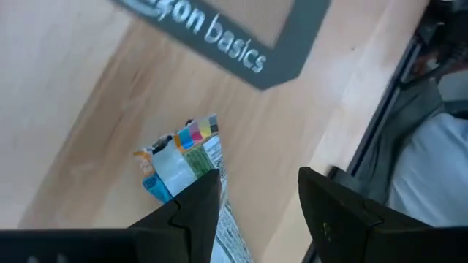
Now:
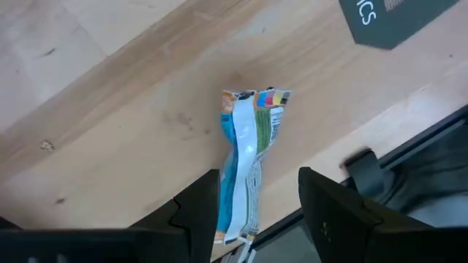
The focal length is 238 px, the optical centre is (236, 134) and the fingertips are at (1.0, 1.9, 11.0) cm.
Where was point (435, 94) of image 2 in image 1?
[361, 83]
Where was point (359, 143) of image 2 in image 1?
[325, 163]
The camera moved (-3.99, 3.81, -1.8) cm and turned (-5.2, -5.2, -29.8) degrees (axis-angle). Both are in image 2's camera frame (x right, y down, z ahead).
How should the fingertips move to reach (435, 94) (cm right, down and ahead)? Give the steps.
Same point in image 1: (361, 83)
Lens distortion: small
Corrected for the turn = (361, 83) rotated by (5.2, 5.2, 29.8) degrees = (406, 138)
Disparity in y = 138 − 94 = 44 px
Pixels from centre = 138 − 134 = 4 px
Depth = (focal length × move down − pixels from centre × move ahead) / disparity = (238 × 3.81 − 4 × (-1.8)) / 44 = (906.78 − (-7.2)) / 44 = 913.98 / 44 = 20.8 cm
Right of the camera ≈ 17.7 cm
Down from the camera ≈ -3.5 cm
From the fingertips = (right, down, depth) − fingertips = (17.7, -3.5, 20.8) − (1.0, 1.9, 11.0) = (16.7, -5.4, 9.8) cm
Would the fingertips close on that exact spot? no
